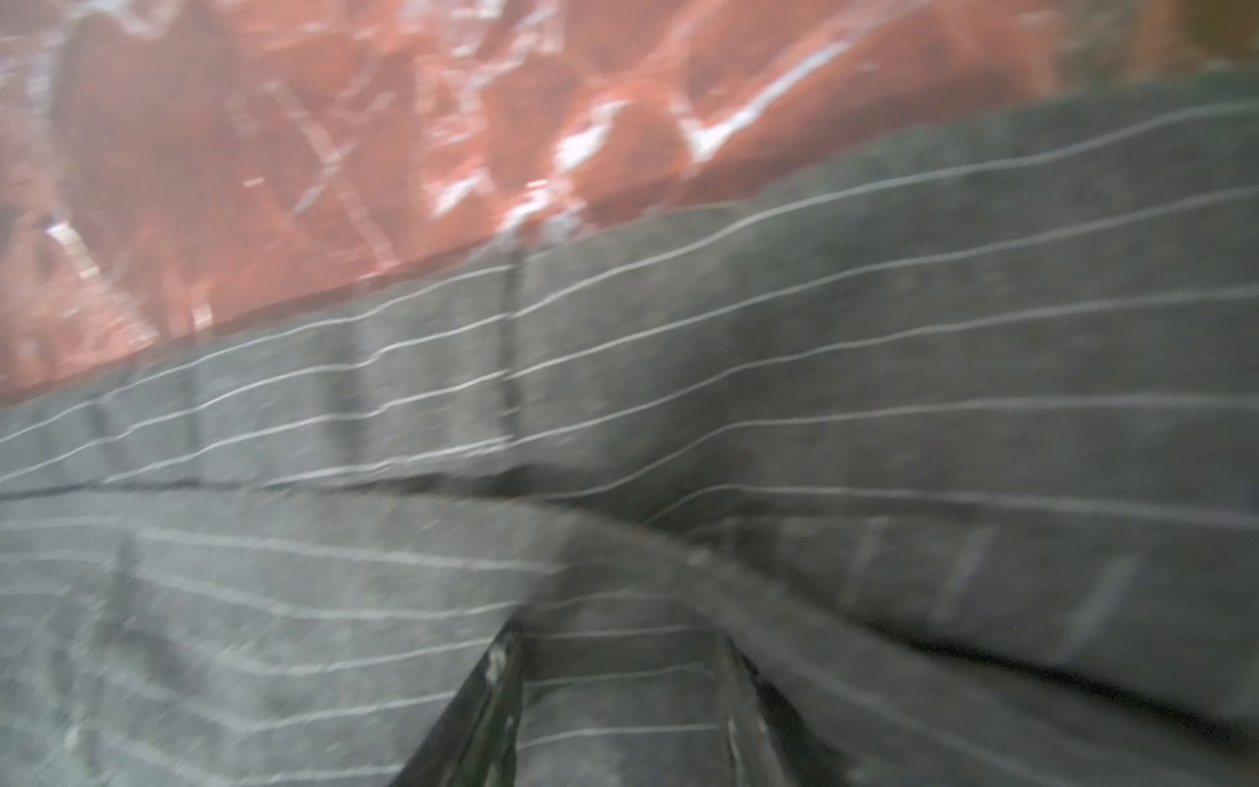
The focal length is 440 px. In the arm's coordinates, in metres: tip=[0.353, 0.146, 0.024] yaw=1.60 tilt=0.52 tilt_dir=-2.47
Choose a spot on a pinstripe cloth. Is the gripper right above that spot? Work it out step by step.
Pinstripe cloth: at (587, 471)
Going straight down, the gripper lands at: (608, 650)
Offset right in the picture ≈ -0.004 m
Offset up in the picture ≈ 0.036 m
Picture right, in the arm's axes = (cos(yaw), sin(yaw)) = (cos(1.60), sin(1.60)) = (-0.029, 1.000)
Picture up, in the arm's axes = (-sin(yaw), cos(yaw)) = (-1.000, -0.029)
Move = offset right × picture right + offset up × picture up = -0.004 × (-0.029, 1.000) + 0.036 × (-1.000, -0.029) = (-0.036, -0.005) m
Target = tip + move = (0.353, 0.146) + (-0.036, -0.005) = (0.317, 0.141) m
Distance to move = √((-0.036)² + (-0.005)²) = 0.036 m
Lined up (within 0.02 m)? 0.036 ≥ 0.02, so no
